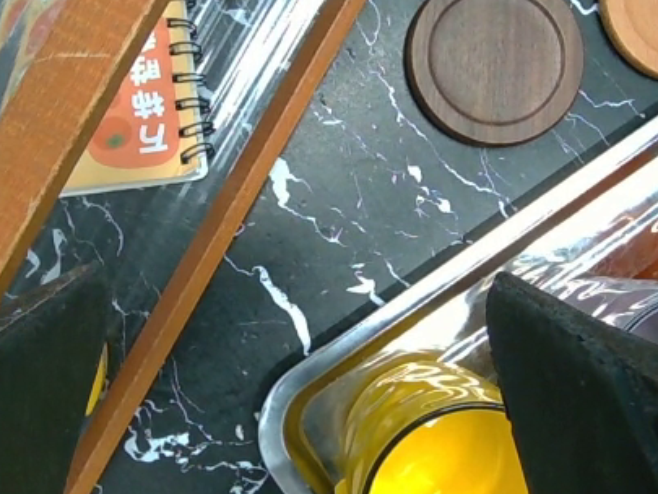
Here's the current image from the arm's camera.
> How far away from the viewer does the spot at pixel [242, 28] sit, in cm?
~31 centimetres
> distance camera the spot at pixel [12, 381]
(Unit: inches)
~4 inches
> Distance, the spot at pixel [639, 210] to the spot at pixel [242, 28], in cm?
~22 centimetres
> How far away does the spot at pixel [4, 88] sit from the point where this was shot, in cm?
~29 centimetres
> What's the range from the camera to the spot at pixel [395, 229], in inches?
~13 inches
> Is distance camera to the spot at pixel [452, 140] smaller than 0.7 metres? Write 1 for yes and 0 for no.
1
